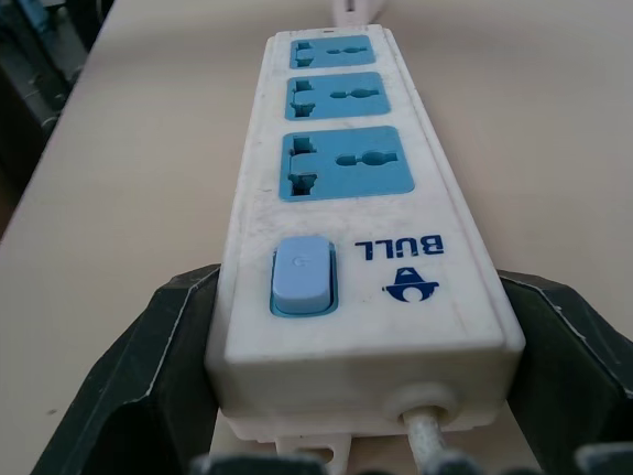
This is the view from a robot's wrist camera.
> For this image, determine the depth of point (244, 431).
8.2 centimeters
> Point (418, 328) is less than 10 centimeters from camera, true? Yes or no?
yes
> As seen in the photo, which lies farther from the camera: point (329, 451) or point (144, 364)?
point (329, 451)
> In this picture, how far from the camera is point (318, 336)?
7.2 centimeters
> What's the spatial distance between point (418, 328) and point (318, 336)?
1.7 centimeters
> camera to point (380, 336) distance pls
7.1 centimeters
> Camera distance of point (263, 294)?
7.9 centimeters
